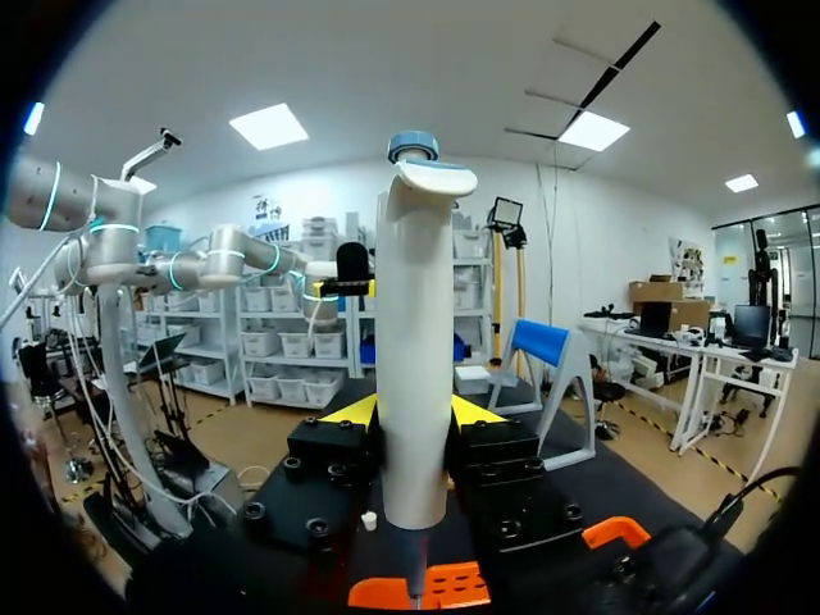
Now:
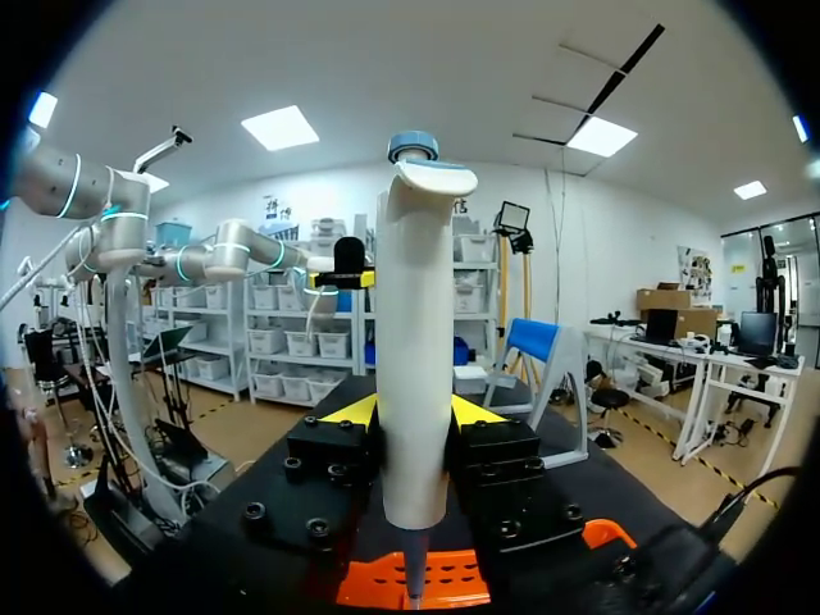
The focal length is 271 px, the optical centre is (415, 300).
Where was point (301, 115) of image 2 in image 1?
[291, 113]
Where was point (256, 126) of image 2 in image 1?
[245, 124]
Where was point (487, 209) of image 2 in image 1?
[480, 205]
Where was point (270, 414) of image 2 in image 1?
[268, 417]
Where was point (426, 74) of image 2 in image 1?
[418, 70]
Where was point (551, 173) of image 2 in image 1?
[543, 167]
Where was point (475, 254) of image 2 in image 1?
[469, 250]
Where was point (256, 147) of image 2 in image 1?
[245, 147]
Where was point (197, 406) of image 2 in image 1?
[194, 413]
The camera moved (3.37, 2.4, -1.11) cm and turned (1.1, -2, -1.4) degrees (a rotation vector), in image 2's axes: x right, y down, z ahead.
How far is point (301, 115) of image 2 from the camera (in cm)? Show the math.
Same point in image 1: (291, 113)
Lens distortion: too large to triangulate
Depth ≈ 175.2 cm
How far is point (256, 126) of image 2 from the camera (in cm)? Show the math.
Same point in image 1: (245, 124)
Lens distortion: too large to triangulate
Depth ≈ 174.1 cm
